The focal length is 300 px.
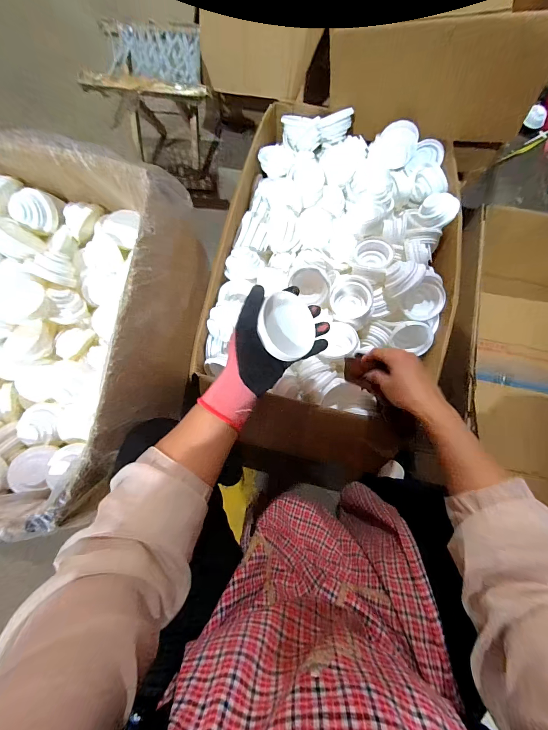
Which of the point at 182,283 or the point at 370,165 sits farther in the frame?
the point at 370,165

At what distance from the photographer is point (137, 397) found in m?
0.499

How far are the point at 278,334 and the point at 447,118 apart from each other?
0.732 metres

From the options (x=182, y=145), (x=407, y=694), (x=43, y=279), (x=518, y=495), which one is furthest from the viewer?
(x=182, y=145)

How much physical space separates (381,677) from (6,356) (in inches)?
29.93

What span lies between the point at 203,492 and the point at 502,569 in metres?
0.325

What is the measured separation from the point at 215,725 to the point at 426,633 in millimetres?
292

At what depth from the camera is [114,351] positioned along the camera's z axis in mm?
465

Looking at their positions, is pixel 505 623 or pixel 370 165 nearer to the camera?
pixel 505 623

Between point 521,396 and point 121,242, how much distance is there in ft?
3.646

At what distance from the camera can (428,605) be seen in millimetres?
380

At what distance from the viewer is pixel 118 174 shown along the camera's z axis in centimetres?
55.0

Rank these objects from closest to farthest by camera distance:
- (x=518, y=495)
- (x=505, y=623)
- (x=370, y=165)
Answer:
(x=505, y=623) < (x=518, y=495) < (x=370, y=165)

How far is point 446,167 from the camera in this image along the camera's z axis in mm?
676

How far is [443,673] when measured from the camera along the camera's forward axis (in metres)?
0.342

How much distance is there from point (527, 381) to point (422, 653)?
0.834 meters

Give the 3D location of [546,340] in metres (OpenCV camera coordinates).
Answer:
(0.764, -0.068, 0.843)

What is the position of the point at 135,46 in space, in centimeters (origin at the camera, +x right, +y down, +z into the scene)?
(-38.6, -88.8, 83.7)

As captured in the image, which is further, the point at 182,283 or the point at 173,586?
the point at 182,283

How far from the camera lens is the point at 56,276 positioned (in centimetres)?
61.4

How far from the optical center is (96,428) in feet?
1.428

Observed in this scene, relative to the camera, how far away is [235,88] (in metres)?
0.873

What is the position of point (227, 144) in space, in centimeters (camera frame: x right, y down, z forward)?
(-16.3, -77.8, 106.0)
